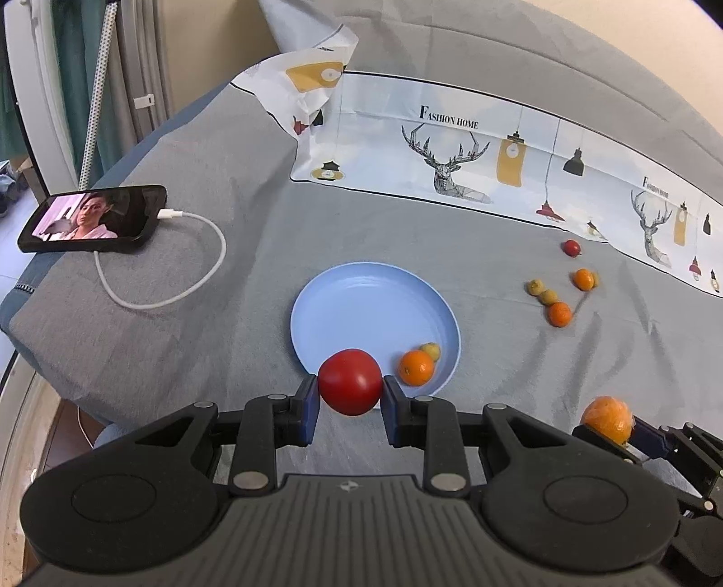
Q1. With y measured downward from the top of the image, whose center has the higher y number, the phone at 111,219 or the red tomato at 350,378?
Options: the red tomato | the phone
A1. the red tomato

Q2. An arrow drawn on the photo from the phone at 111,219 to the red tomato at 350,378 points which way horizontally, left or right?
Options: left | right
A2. right

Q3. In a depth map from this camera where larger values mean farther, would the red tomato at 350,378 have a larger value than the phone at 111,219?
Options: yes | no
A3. no

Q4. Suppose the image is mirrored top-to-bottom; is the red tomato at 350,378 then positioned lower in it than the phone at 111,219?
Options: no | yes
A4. no

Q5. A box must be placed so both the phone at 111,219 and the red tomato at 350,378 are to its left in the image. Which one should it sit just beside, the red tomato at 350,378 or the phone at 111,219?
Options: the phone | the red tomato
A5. the red tomato

